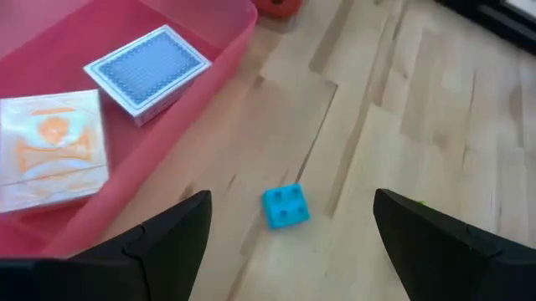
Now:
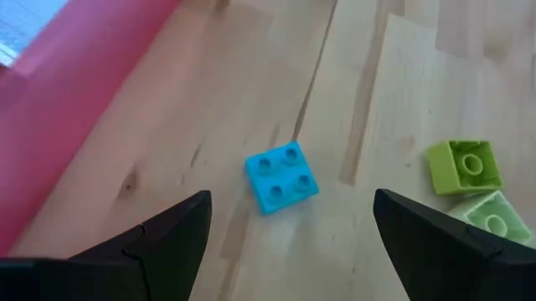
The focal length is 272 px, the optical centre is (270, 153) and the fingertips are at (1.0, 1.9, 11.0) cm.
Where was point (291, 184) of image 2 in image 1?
[293, 211]
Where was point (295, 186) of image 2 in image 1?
[295, 212]
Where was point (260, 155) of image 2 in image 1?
[274, 189]
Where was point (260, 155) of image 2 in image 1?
[275, 189]
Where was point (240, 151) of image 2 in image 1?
[260, 185]
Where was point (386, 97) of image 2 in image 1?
[362, 161]
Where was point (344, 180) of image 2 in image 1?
[326, 214]
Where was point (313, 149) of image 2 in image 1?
[310, 190]
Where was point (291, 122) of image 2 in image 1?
[296, 169]
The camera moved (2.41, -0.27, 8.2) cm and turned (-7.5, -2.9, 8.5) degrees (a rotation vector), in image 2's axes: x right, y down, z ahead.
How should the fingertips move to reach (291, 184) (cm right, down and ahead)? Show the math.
Match in image 1: (293, 211)
Lens distortion: small
Without the rotation = (293, 211) rotated by (7.5, 2.9, -8.5) degrees = (312, 170)
Parallax in x = 312 - 291 = 21 px
Pixels from centre = 312 - 270 = 42 px
Depth = (focal length * move right - pixels from centre * move ahead) / parallax = (272 * 2.41 - 42 * 8.2) / 21 = (655.52 - 344.4) / 21 = 311.12 / 21 = 14.8 cm
Right of the camera = (x - centre x) * depth / focal length = (291 - 270) * 14.8 / 272 = 1.1 cm
Down from the camera = (y - centre y) * depth / focal length = (184 - 153) * 14.8 / 272 = 1.7 cm
From the fingertips = (right, down, depth) - fingertips = (1.1, 1.7, 14.8) - (1.0, 1.9, 11.0) = (0.1, -0.2, 3.8) cm
Between the fingers? no
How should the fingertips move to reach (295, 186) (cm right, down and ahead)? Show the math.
Match in image 1: (295, 212)
Lens distortion: small
Without the rotation = (295, 212) rotated by (7.5, 2.9, -8.5) degrees = (314, 171)
Parallax in x = 314 - 295 = 19 px
Pixels from centre = 314 - 270 = 44 px
Depth = (focal length * move right - pixels from centre * move ahead) / parallax = (272 * 2.41 - 44 * 8.2) / 19 = (655.52 - 360.8) / 19 = 294.72 / 19 = 15.5 cm
Right of the camera = (x - centre x) * depth / focal length = (295 - 270) * 15.5 / 272 = 1.4 cm
Down from the camera = (y - centre y) * depth / focal length = (186 - 153) * 15.5 / 272 = 1.9 cm
From the fingertips = (right, down, depth) - fingertips = (1.4, 1.9, 15.5) - (1.0, 1.9, 11.0) = (0.4, 0.0, 4.5) cm
Between the fingers? no
